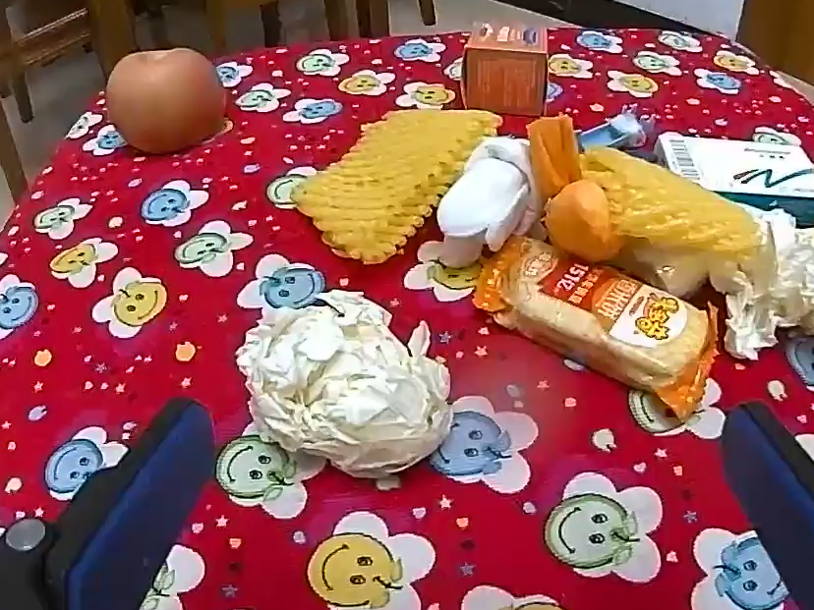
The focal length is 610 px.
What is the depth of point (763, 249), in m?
0.216
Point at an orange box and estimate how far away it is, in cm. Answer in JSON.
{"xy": [504, 56], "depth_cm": 34.1}
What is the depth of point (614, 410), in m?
0.204
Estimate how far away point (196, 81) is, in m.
0.329
